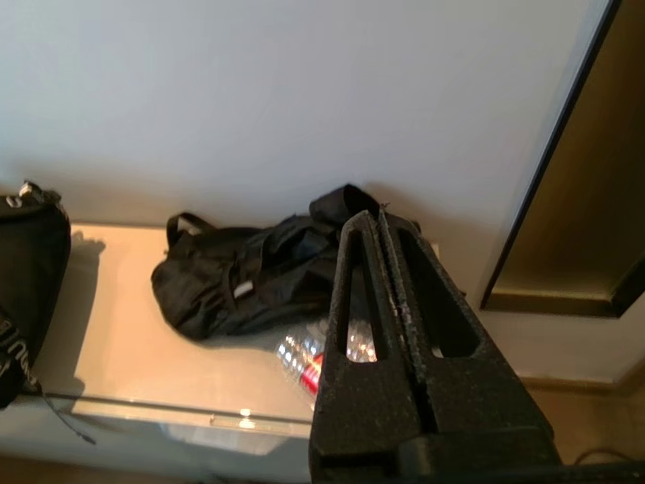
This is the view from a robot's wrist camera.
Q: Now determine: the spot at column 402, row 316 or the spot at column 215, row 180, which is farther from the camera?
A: spot at column 215, row 180
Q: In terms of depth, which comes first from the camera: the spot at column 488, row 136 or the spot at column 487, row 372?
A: spot at column 487, row 372
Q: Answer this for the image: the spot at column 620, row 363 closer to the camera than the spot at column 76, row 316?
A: no
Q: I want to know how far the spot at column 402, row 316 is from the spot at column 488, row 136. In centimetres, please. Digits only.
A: 59.8
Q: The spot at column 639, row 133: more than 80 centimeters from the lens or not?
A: no
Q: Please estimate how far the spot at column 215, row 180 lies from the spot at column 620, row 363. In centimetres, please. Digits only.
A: 119.3
